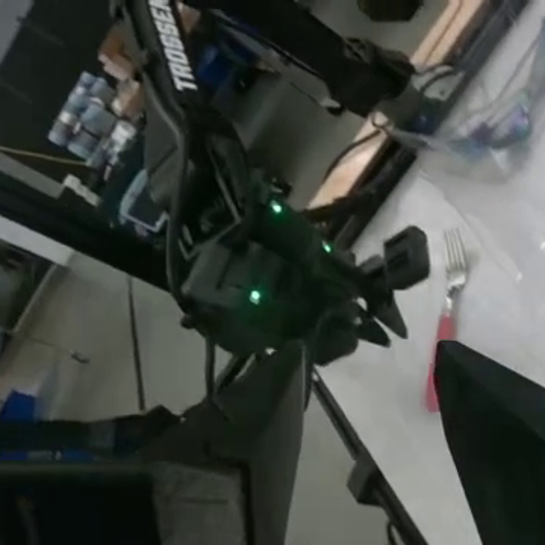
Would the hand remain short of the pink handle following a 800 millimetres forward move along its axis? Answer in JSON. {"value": false}
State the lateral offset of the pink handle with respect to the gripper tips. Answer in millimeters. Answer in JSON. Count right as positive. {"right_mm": 120}
